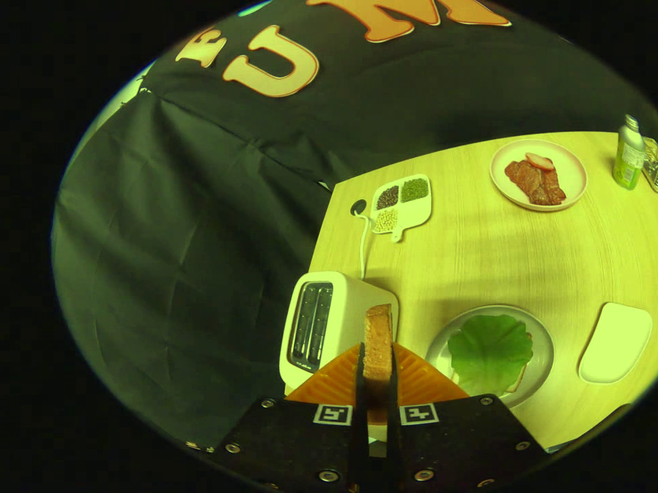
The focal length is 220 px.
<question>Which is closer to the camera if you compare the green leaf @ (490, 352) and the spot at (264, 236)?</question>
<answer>That's the green leaf @ (490, 352).</answer>
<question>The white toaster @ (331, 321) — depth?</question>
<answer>I'd say 0.261 m.</answer>
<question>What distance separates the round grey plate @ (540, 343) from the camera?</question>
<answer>It's roughly 0.171 m from the lens.</answer>
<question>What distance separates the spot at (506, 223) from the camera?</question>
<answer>Estimated at 0.299 m.</answer>
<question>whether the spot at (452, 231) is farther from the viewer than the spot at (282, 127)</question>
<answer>no</answer>
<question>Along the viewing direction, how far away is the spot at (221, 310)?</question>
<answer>The spot at (221, 310) sits about 0.801 m away.</answer>
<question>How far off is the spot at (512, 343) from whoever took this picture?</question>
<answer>Somewhere near 0.196 m.</answer>
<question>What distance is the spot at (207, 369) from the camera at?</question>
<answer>0.679 m.</answer>
